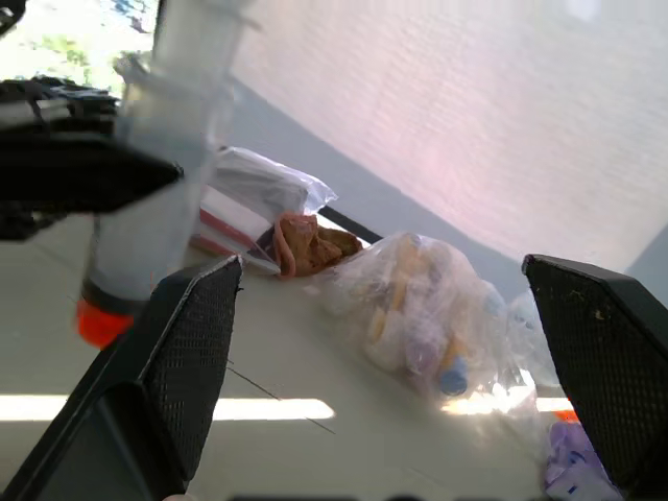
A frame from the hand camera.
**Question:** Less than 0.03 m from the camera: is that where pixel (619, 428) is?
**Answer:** No

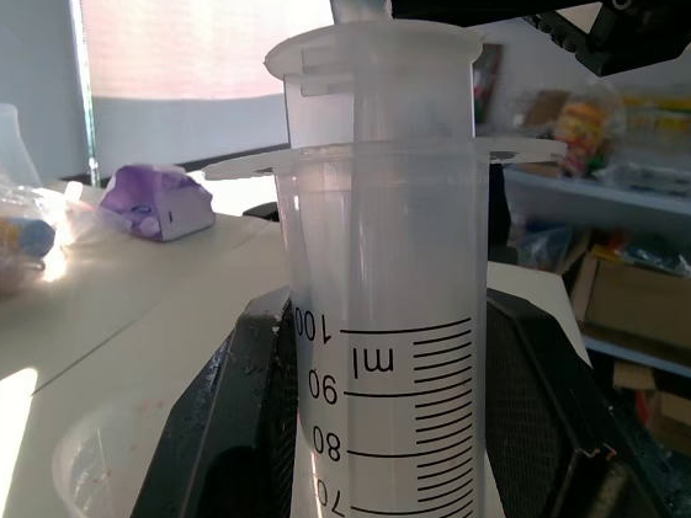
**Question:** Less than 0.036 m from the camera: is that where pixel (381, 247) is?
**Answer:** No

